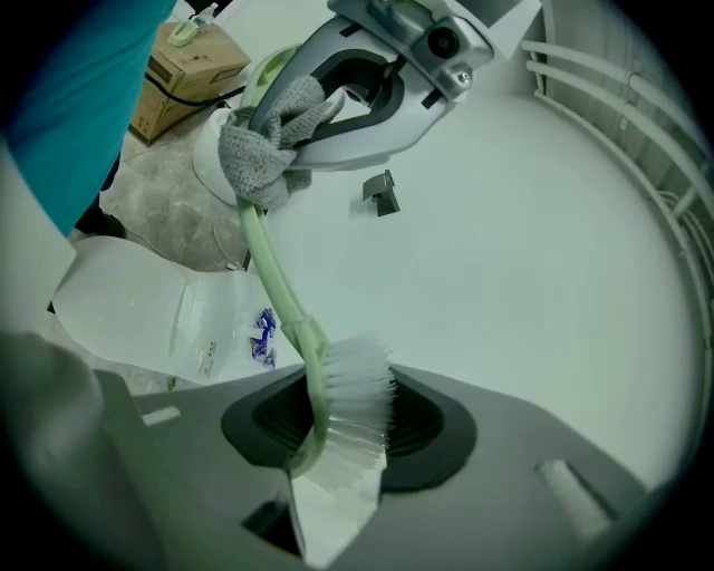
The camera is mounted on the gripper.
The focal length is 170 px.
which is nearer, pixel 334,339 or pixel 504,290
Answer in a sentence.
Pixel 504,290 is closer to the camera.
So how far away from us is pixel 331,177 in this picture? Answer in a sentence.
I'd say 39.5in.
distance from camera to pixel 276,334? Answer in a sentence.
It's about 20.2in away.
